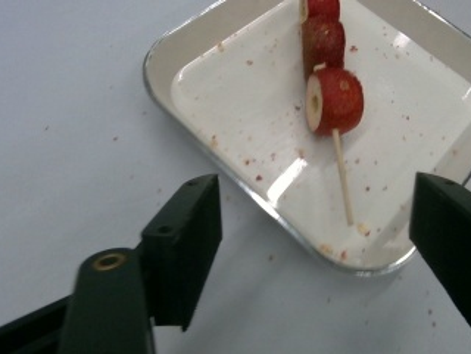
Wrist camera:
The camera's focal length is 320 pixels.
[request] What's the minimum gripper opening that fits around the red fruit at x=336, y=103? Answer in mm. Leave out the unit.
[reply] 26
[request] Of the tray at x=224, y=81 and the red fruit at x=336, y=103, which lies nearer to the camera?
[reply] red fruit
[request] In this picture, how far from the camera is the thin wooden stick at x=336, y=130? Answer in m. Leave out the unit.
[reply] 0.145
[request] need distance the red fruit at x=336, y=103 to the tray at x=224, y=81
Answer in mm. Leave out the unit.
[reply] 63
